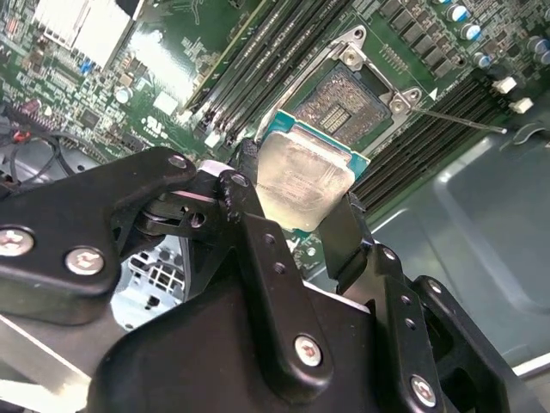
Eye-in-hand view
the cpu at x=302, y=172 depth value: 143 mm
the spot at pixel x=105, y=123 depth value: 242 mm
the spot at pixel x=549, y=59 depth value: 208 mm
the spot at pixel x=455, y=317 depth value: 101 mm
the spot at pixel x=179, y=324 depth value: 62 mm
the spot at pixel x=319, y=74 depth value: 218 mm
